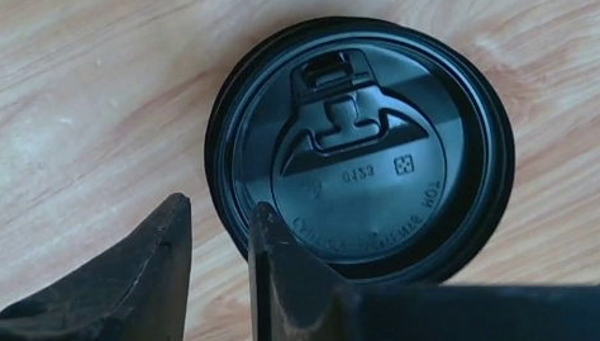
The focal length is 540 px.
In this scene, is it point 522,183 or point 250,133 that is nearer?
point 250,133

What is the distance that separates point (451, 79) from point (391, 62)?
19 millimetres

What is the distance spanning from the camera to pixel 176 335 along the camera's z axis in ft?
0.404

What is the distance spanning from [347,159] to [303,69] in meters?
0.033

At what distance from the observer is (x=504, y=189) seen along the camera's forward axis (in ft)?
0.618

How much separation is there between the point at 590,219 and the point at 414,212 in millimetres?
111

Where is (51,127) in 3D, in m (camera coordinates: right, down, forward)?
(-0.092, -0.016, 0.191)

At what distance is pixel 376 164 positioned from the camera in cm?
18.2

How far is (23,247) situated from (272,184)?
0.105 metres

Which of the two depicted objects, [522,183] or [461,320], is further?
[522,183]

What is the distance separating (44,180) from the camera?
0.646 ft

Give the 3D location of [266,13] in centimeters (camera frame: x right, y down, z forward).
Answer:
(-1.3, -5.7, 19.6)

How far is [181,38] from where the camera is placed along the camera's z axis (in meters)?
0.192

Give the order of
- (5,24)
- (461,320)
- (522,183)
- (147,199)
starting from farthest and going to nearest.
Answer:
(522,183) > (147,199) > (5,24) > (461,320)

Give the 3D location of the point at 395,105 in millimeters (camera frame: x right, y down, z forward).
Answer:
(30, -21, 178)

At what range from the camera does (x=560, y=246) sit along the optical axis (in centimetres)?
25.7

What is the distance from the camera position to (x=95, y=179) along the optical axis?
7.91 inches

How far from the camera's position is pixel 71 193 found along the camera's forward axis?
0.658ft

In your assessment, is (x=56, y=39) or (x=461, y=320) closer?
(x=461, y=320)

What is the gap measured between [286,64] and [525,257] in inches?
5.94

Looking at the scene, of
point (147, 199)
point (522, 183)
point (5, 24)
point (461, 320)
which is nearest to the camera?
point (461, 320)

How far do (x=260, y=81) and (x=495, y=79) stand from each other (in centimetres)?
10.4

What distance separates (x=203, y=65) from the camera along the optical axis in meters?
0.197
